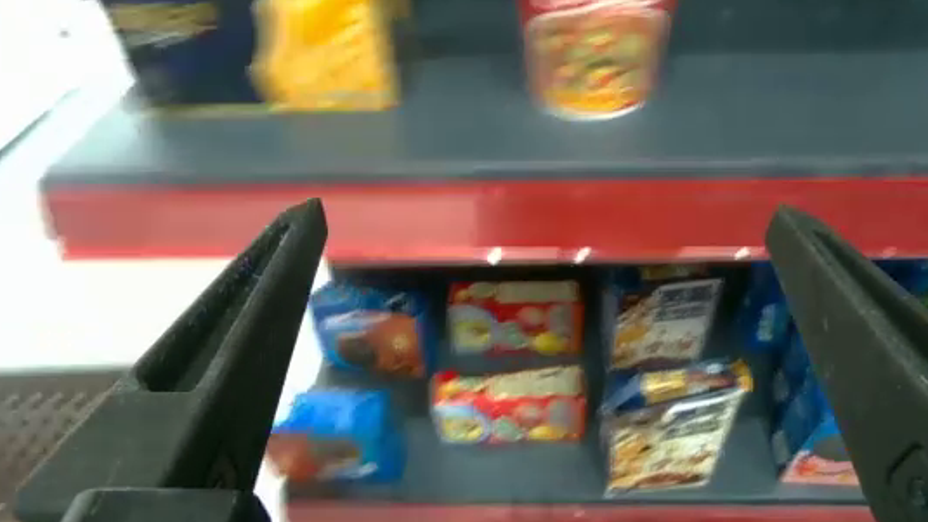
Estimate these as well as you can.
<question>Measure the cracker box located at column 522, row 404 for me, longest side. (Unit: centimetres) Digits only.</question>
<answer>14.8</answer>
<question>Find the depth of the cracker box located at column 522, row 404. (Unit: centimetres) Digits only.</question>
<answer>54.8</answer>
